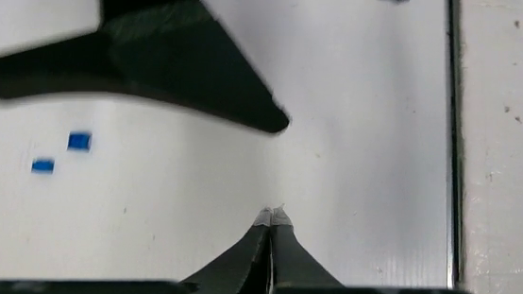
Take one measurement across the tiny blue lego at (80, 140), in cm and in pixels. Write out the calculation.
True size ≈ 2.2 cm
Endpoints: (67, 140), (90, 141)
Apparent size = √((90 − 67)² + (141 − 140)²) = 23 px
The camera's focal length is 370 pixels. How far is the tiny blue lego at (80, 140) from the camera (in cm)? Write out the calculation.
Distance = focal length × true size ÷ apparent size = 370 × 2.2 ÷ 23 = 35.4 cm
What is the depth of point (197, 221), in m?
0.325
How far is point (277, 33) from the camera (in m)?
0.345
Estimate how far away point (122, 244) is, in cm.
32.8
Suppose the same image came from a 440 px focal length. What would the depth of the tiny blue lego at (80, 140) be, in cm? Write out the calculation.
Distance = focal length × true size ÷ apparent size = 440 × 2.2 ÷ 23 = 42.1 cm
